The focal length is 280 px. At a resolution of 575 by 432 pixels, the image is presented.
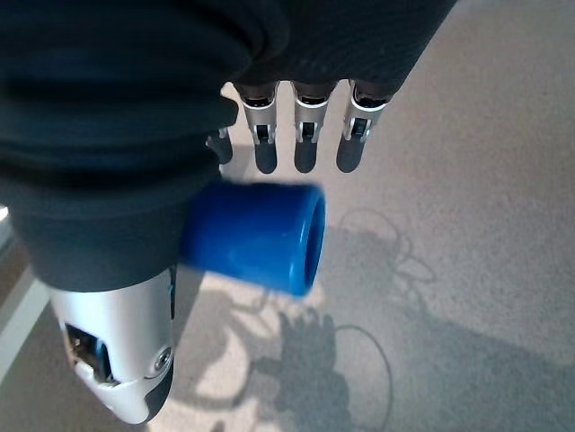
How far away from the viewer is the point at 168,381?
0.449 ft

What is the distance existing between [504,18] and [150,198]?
29.71 inches

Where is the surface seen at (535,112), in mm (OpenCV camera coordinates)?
(410, -183, 440)

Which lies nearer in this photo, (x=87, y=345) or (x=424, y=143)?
(x=87, y=345)

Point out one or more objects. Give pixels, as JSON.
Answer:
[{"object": "grip", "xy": [255, 235]}]

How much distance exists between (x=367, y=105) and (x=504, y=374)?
37.8 cm

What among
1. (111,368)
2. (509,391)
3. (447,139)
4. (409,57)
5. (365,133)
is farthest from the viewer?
(447,139)

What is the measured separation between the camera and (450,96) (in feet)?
1.592

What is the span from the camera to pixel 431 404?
33.9 cm

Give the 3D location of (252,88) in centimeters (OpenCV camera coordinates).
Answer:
(-0.9, -6.3, 12.8)

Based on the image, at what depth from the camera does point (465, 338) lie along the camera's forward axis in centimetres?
35.6

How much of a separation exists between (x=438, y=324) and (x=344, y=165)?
0.291 m

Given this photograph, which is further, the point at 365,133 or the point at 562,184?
the point at 562,184

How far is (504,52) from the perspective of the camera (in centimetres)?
49.3

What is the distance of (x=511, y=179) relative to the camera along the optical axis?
0.413m

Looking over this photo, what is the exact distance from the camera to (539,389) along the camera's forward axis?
32.0 centimetres

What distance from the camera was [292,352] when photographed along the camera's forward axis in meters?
0.383

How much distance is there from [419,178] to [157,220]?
46.3 cm
